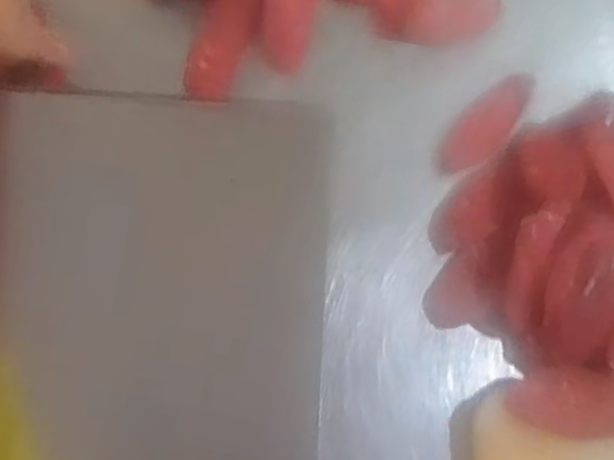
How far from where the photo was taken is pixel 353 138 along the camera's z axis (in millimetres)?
529

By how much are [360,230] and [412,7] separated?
18.0 centimetres

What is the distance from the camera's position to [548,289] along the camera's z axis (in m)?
0.47

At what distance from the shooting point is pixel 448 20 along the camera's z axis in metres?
0.56

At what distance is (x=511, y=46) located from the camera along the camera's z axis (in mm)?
576

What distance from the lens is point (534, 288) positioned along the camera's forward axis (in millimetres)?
478

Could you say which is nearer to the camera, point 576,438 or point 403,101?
point 576,438

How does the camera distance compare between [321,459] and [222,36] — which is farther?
[222,36]

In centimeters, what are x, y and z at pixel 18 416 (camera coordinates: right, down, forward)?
(-17.2, 11.1, 39.4)

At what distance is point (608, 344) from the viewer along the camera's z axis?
18.41 inches

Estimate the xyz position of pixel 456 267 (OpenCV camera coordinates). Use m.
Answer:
(0.103, 0.027, 0.502)

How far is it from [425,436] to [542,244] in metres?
0.15

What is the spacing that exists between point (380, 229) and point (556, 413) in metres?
0.17

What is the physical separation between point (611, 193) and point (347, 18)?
0.23m

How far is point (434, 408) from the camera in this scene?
475 millimetres

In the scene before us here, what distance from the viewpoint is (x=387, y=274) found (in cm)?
50.2

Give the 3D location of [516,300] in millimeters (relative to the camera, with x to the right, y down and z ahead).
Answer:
(138, 48, 483)

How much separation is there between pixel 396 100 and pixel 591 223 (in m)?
0.16

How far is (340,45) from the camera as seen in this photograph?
0.55 m

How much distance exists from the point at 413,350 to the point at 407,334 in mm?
12

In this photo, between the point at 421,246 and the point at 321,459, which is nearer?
the point at 321,459
